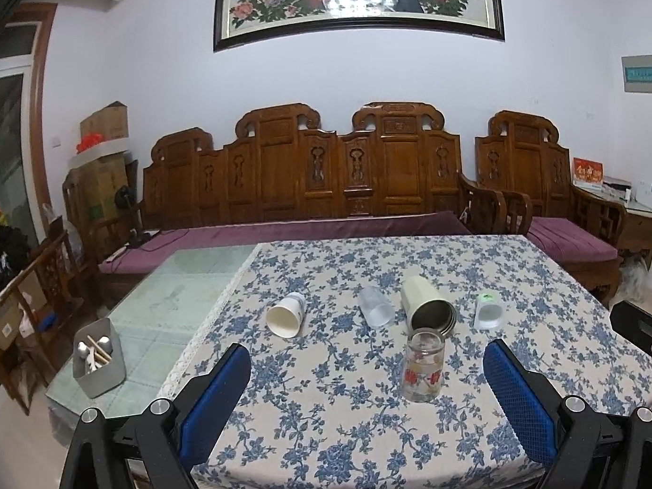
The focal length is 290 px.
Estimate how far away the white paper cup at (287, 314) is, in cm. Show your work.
Physical size ≈ 7.0 cm
Endpoints: (278, 302), (300, 331)
Size in pixels = √((300 − 278)² + (331 − 302)²) = 36 px
Distance = focal length × physical size / size in pixels = 290 × 7.0 / 36 = 56.4 cm
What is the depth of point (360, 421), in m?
0.376
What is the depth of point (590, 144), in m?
1.463
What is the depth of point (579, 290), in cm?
64.7
